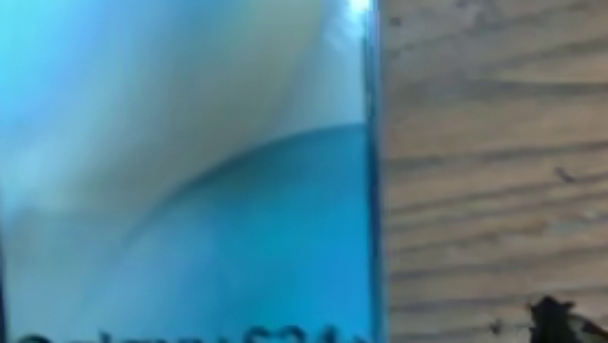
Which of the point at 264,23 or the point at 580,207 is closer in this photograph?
the point at 264,23

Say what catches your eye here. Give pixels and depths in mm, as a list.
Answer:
- phone (174, 45): 127 mm

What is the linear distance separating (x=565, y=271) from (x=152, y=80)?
0.296ft

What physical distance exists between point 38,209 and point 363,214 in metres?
0.061

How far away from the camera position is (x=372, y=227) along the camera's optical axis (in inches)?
5.40

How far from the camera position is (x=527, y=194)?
0.146 metres

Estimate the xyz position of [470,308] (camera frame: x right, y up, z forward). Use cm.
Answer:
(3.3, -2.7, 15.0)

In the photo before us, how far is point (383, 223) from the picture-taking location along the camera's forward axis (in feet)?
0.478

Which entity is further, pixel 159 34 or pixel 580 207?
pixel 580 207

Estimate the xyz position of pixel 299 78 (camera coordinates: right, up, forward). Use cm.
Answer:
(-0.1, 1.7, 12.9)

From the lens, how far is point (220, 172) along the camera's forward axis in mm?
132

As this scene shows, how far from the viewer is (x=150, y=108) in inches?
5.07

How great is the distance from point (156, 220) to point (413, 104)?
0.179 ft

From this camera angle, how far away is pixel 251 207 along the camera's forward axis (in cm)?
13.4

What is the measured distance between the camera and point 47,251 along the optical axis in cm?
13.3

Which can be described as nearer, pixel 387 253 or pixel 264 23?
pixel 264 23

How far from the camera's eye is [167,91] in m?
0.128

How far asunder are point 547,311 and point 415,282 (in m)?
0.027
